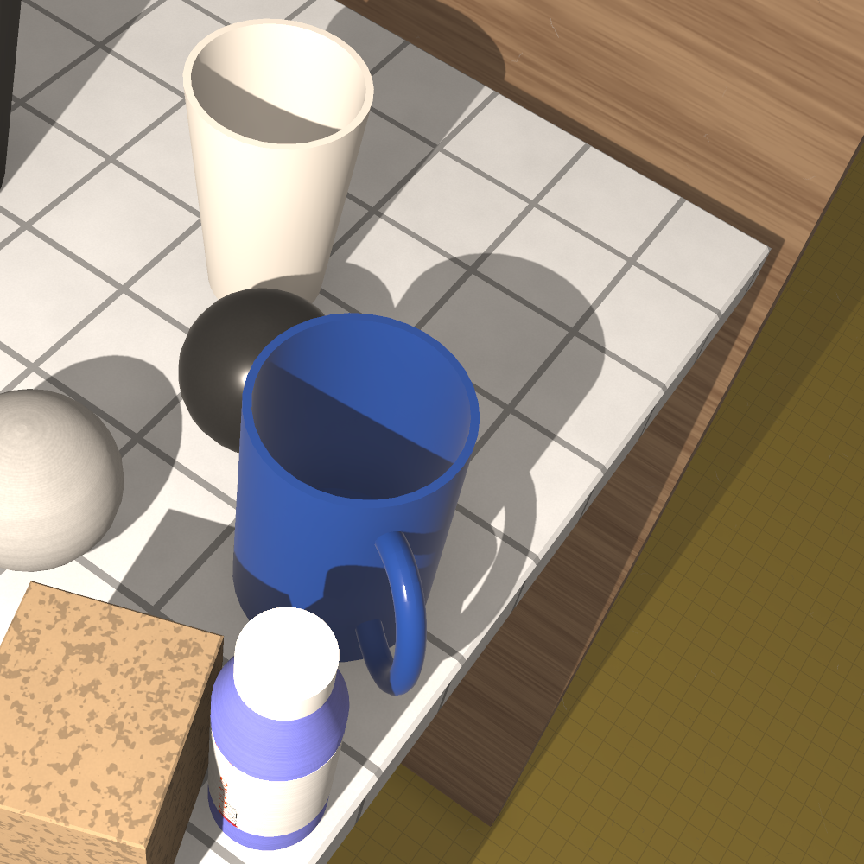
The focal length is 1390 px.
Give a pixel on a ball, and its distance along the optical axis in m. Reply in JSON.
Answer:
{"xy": [54, 479], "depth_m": 0.480}

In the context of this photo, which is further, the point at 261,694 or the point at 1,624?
the point at 1,624

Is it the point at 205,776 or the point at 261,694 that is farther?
the point at 205,776

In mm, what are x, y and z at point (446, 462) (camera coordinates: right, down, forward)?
(5, 11, 498)

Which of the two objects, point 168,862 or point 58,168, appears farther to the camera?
point 58,168

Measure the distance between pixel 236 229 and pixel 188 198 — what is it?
3.79 inches

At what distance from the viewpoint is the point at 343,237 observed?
25.33 inches

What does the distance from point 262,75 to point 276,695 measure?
0.282 meters

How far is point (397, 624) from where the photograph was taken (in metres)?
0.441

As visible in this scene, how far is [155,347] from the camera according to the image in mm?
592

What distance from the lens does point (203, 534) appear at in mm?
545

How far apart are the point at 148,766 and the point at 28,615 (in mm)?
62

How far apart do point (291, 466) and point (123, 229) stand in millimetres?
162

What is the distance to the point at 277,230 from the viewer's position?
0.553m

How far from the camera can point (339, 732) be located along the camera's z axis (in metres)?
0.423

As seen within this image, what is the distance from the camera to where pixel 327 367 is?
1.615 ft

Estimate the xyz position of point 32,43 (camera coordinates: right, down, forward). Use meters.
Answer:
(-0.197, -0.191, 0.686)

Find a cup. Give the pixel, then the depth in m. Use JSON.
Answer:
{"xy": [270, 185], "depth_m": 0.529}

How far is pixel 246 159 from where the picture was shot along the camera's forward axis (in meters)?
0.518
